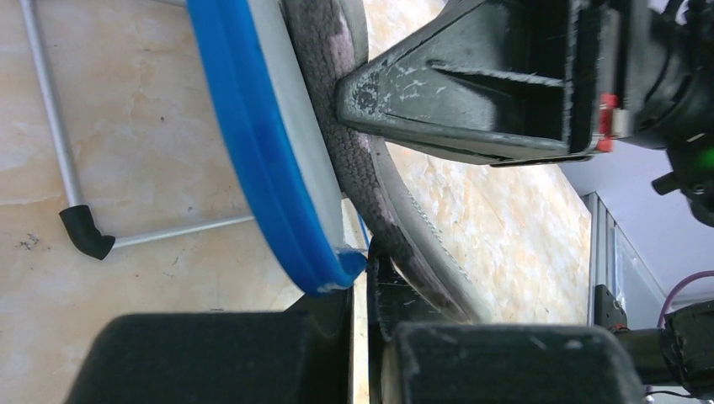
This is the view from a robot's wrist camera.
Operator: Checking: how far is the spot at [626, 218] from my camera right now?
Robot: 66.4 centimeters
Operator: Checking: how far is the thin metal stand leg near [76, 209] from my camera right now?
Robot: 16.3 centimeters
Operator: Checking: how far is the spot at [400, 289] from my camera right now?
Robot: 9.3 centimeters
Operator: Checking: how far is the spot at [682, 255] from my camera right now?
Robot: 65.5 centimeters
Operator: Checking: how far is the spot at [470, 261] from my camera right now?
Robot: 34.6 centimeters
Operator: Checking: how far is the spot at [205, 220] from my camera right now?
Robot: 20.0 centimeters
